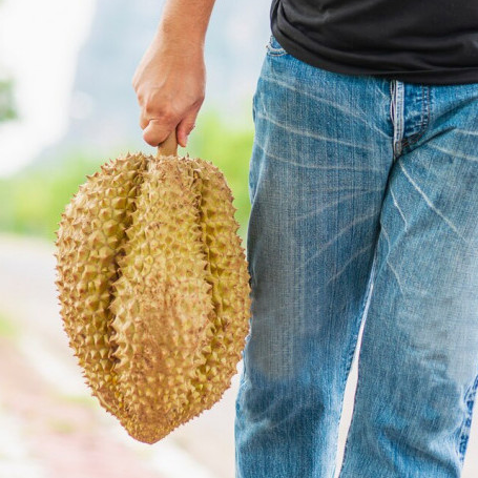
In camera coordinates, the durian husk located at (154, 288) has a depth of 5.2 feet.
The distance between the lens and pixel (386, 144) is 5.3 feet.
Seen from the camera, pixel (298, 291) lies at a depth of 5.6 feet.
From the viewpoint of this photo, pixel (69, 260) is 5.4 feet away.
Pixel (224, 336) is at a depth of 5.4 feet.
